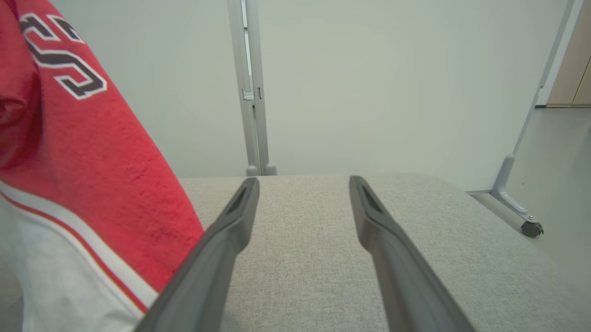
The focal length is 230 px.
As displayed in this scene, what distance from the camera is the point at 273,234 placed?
299mm

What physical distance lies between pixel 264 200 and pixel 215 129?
41.2cm

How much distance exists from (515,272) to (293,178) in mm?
338

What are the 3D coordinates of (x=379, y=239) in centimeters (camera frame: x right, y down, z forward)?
(2.9, 2.5, 7.8)

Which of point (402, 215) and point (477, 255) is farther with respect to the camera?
point (402, 215)

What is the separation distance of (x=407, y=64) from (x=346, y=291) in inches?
25.15

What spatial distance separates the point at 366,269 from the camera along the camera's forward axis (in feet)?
0.827

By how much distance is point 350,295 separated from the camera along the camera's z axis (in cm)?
22.6

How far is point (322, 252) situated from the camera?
27.3 cm

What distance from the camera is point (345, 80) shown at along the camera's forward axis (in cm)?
64.7

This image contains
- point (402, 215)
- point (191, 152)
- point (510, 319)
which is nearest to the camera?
point (510, 319)

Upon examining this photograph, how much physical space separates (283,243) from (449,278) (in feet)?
0.626

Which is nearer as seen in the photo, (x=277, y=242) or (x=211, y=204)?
(x=277, y=242)

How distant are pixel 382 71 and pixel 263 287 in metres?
0.633

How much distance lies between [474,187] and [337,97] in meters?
0.683

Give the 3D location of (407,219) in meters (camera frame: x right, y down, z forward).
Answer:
(0.167, 0.080, 0.333)

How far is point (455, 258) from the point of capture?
0.270m

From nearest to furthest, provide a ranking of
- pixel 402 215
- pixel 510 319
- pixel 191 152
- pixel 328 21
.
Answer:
pixel 510 319
pixel 402 215
pixel 328 21
pixel 191 152

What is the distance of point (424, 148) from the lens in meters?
0.772

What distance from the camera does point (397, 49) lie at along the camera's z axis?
0.613m

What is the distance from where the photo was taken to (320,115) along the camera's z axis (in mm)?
692

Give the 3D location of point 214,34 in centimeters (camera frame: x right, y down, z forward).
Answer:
(-20.3, -33.5, 56.9)

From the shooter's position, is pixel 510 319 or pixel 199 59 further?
pixel 199 59
